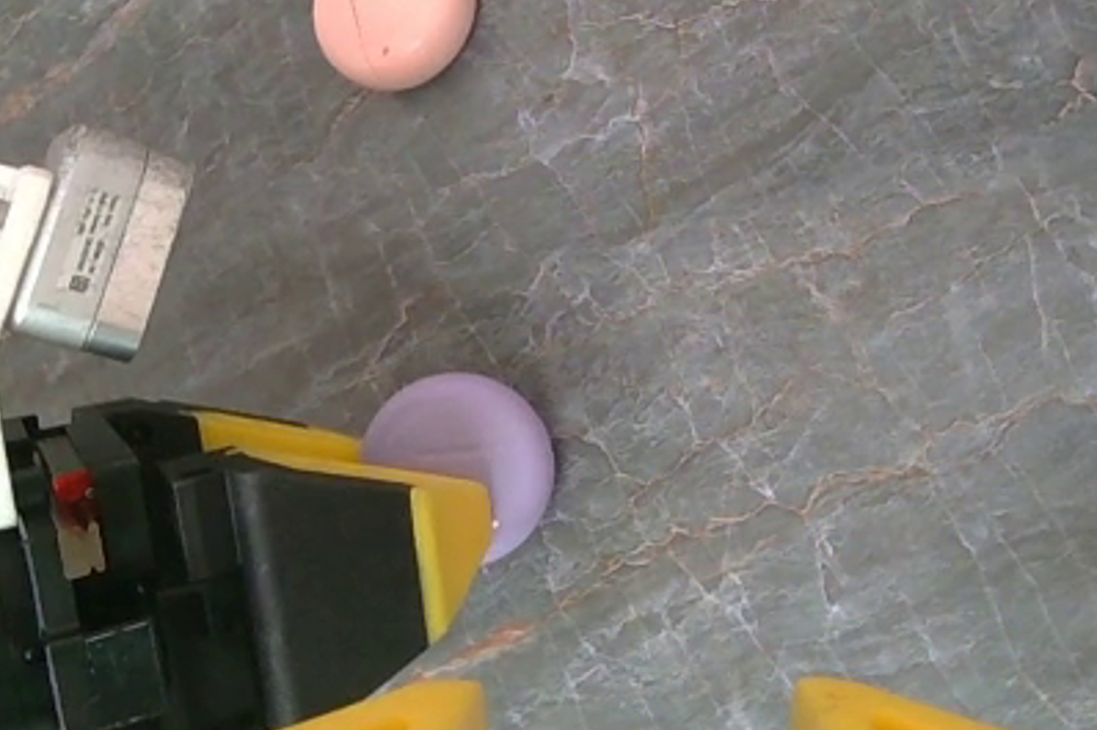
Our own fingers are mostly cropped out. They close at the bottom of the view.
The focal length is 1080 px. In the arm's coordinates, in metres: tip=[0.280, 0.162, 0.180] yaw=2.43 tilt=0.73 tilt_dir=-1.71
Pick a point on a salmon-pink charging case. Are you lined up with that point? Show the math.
Salmon-pink charging case: pixel (392, 12)
Going straight down, the gripper lands at: (954, 571)
Gap right in the picture ~ -0.141 m
Gap up in the picture ~ 0.148 m
Picture right, in the arm's axes = (cos(yaw), sin(yaw)) = (cos(2.43), sin(2.43)) = (-0.757, 0.653)
Picture up, in the arm's axes = (-sin(yaw), cos(yaw)) = (-0.653, -0.757)
Move = gap right * picture right + gap up * picture up = -0.141 * (-0.757, 0.653) + 0.148 * (-0.653, -0.757) = (0.010, -0.204) m
Goal = tip + move = (0.280, 0.162) + (0.010, -0.204) = (0.290, -0.042) m
Length of the move = sqrt(0.010**2 + (-0.204)**2) = 0.204 m
Lined up (within 0.02 m)? 0.204 >= 0.02, so no
